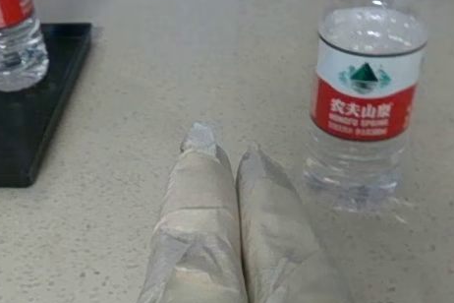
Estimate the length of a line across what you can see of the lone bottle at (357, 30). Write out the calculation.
True size ≈ 5.8 cm
Edges: (319, 24), (426, 41)
Size in the image = √((426 - 319)² + (41 - 24)²) = 108 px
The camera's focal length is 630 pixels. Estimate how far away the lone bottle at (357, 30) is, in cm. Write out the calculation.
Depth = focal length × true size / size in the image = 630 × 5.8 / 108 = 33.8 cm
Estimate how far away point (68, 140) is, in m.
0.499
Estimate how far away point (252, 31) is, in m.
0.611
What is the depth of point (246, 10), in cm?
64.7
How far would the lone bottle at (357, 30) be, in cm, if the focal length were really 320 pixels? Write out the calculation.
Depth = focal length × true size / size in the image = 320 × 5.8 / 108 = 17.2 cm
